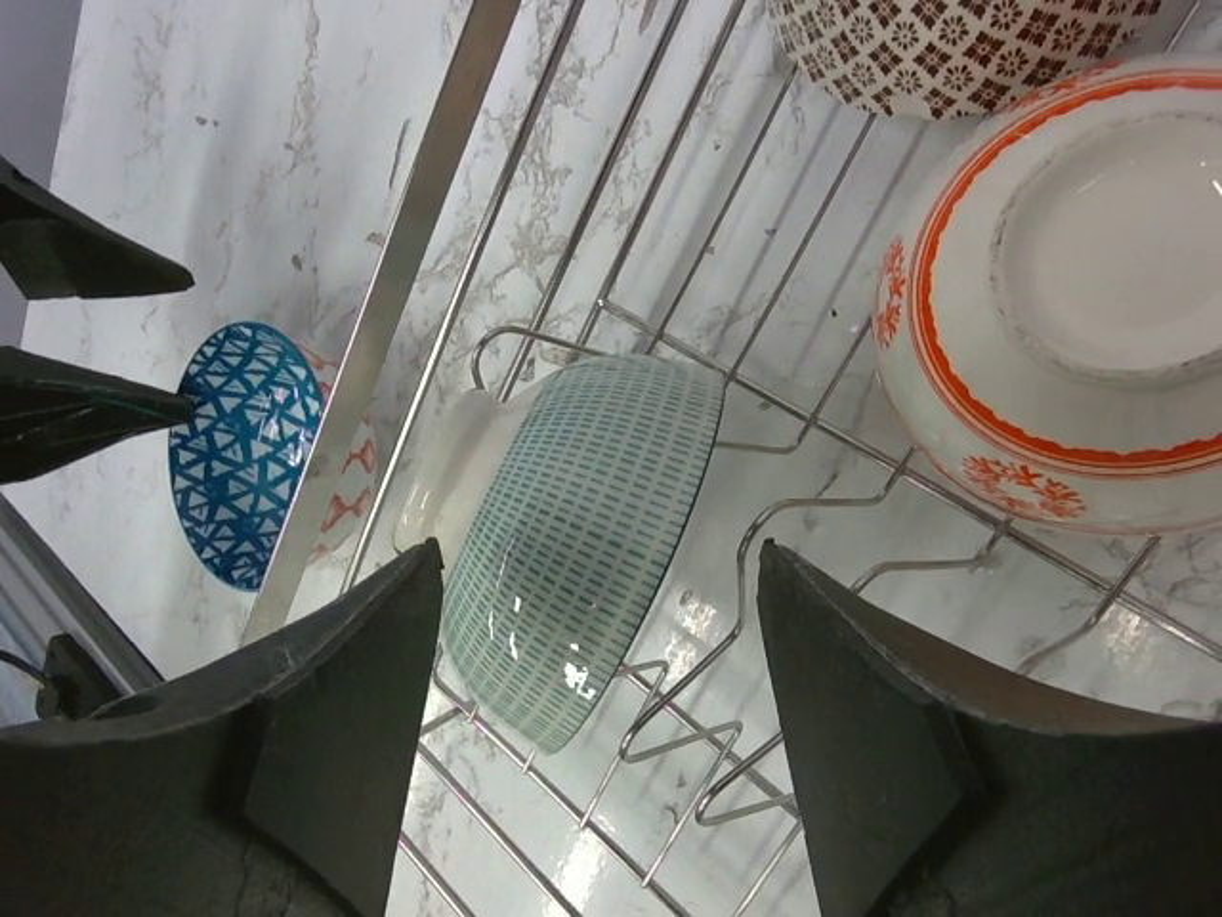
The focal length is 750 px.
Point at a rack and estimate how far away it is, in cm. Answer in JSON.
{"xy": [736, 768], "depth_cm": 26.8}
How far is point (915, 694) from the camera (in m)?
0.076
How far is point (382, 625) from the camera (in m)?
0.110
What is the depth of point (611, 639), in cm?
15.5
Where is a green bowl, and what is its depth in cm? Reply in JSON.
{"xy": [569, 543], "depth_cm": 15.8}
